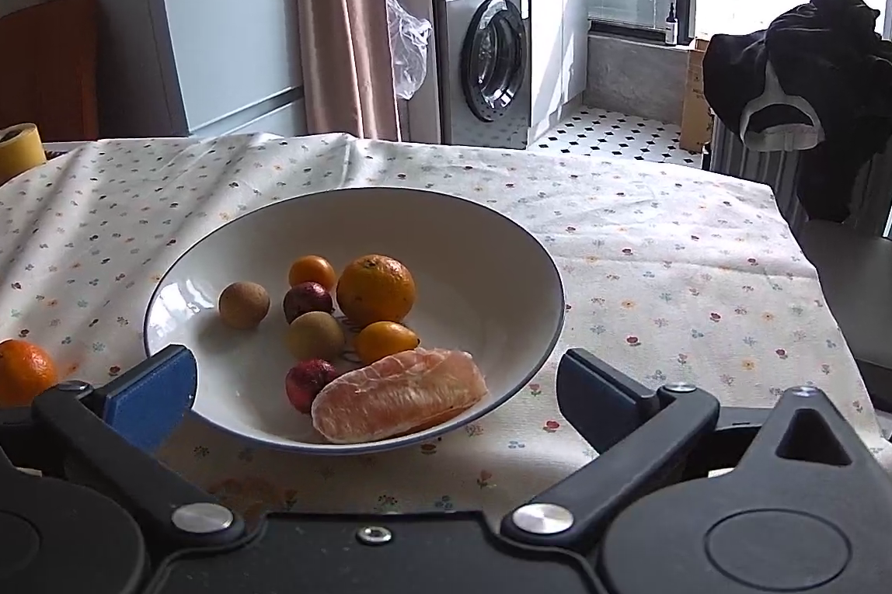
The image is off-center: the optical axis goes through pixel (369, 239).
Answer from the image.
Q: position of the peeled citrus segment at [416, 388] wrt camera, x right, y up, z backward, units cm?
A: (1.7, -7.4, -23.5)
